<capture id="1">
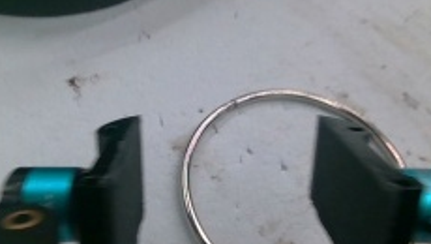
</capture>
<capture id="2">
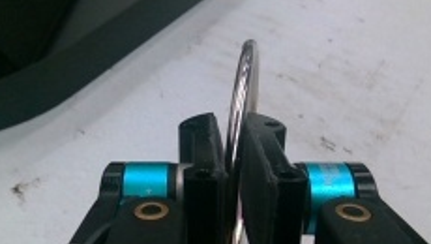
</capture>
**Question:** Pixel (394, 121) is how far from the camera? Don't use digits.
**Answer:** Eight inches

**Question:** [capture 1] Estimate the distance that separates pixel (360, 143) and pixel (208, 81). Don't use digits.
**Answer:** Four inches

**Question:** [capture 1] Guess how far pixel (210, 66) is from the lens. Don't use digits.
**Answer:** Seven inches

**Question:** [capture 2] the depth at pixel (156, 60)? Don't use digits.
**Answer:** Nine inches

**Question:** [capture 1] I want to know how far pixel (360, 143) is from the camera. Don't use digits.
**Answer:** Four inches

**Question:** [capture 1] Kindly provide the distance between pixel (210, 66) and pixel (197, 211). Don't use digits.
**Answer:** Three inches

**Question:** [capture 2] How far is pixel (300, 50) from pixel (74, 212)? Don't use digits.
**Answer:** Six inches

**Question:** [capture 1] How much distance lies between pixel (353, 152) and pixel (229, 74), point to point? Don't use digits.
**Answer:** Four inches

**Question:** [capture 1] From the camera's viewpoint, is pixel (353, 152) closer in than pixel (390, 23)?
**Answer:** Yes

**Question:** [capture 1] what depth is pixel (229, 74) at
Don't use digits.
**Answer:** Seven inches

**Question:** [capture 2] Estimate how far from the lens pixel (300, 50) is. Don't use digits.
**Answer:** Ten inches

